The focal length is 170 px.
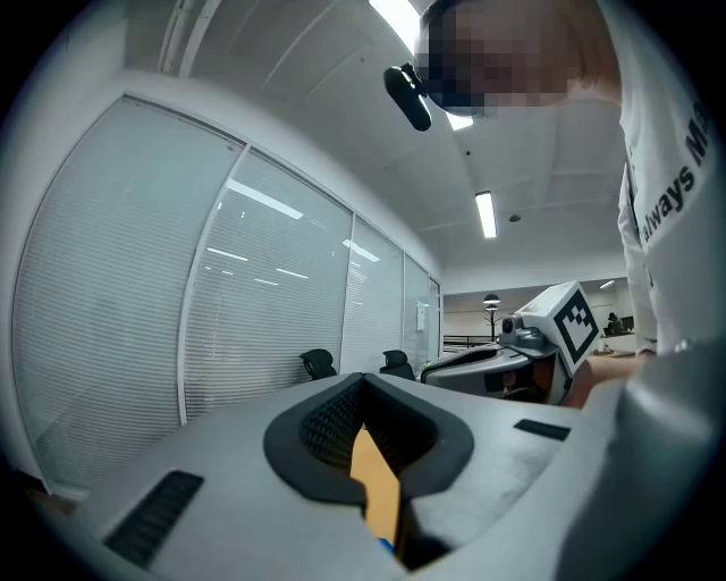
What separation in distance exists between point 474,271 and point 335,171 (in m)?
3.661

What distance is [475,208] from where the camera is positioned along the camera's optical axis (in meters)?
2.703

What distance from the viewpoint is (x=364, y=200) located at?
179.2 centimetres

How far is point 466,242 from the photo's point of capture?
3.663 m

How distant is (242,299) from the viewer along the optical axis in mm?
842

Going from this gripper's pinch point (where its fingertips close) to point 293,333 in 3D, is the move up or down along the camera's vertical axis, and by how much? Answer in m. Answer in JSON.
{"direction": "down", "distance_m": 0.231}

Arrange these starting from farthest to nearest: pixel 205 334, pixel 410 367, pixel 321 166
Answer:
pixel 410 367
pixel 321 166
pixel 205 334

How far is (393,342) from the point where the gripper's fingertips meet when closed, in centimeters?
201.4

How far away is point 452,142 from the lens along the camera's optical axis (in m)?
1.688

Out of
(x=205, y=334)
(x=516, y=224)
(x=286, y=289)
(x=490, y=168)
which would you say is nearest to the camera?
(x=205, y=334)

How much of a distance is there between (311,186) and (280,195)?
0.308 meters

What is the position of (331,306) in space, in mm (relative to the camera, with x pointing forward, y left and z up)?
(1336, 246, -133)

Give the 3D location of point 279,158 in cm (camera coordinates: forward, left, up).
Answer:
(97.9, 59.8, 95.0)

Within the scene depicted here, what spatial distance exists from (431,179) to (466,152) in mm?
676

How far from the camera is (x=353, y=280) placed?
1.541 m

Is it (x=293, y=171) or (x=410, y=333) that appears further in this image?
(x=410, y=333)

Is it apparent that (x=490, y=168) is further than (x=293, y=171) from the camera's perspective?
Yes

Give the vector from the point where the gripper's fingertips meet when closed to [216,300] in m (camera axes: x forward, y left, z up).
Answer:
(0.625, 0.775, 0.001)

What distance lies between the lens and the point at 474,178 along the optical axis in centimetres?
219.3

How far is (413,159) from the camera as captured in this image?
2050mm

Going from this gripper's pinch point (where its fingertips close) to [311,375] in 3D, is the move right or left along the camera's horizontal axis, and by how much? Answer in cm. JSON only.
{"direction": "left", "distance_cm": 31.9}

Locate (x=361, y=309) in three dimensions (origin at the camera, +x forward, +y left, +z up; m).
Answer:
(1.602, 0.015, -0.180)

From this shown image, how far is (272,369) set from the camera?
93.5 centimetres

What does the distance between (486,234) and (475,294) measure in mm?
1867

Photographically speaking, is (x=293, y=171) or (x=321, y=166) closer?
(x=293, y=171)

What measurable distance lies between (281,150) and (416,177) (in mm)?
2084

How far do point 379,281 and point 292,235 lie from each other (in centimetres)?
105.0
